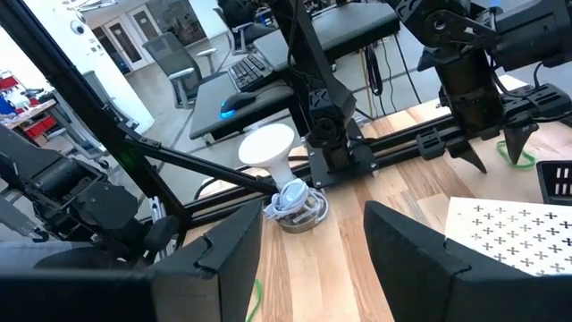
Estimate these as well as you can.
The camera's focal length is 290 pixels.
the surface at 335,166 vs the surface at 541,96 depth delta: 18 cm.
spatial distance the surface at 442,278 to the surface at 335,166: 50 cm.
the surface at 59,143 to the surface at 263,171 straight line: 372 cm.
